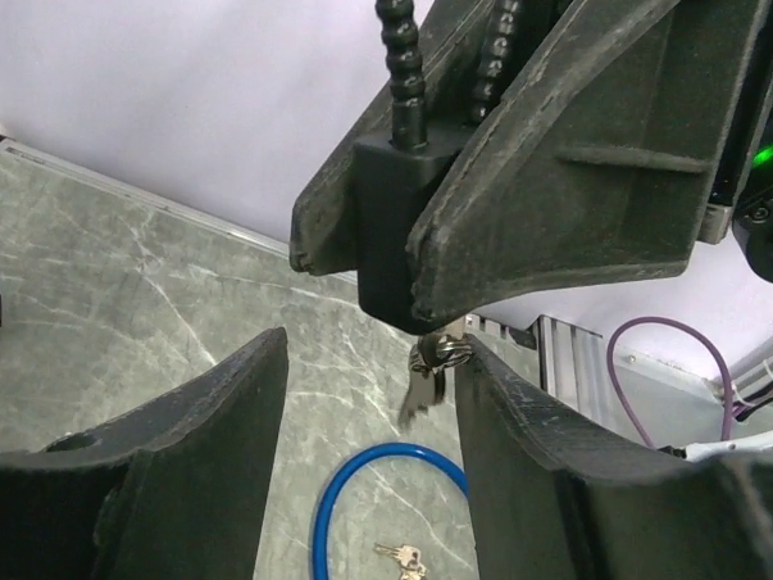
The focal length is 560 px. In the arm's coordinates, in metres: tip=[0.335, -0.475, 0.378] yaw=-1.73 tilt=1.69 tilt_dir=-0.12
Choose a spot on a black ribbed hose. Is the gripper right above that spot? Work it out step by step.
Black ribbed hose: at (404, 34)
Spot straight below the gripper: (370, 340)
Error right in the image ≈ -0.021 m (as if seen from straight overhead; perspective puts the point's pixel right of the landing spot)
Error up in the image ≈ -0.016 m (as if seen from straight overhead; perspective puts the point's pixel above the landing spot)
Image right, in the arm's axes = (cos(yaw), sin(yaw)) = (cos(-1.73), sin(-1.73)) = (-0.159, -0.987)
Image up, in the arm's axes = (-sin(yaw), cos(yaw)) = (0.987, -0.159)
Move = error right × image right + error up × image up = -0.021 × (-0.159, -0.987) + (-0.016) × (0.987, -0.159) = (-0.012, 0.023) m
Goal = tip + move = (0.335, -0.475) + (-0.012, 0.023) = (0.323, -0.452) m
Length of the move = √((-0.012)² + 0.023²) = 0.026 m
Lined up (within 0.02 m)? 0.026 ≥ 0.02, so no
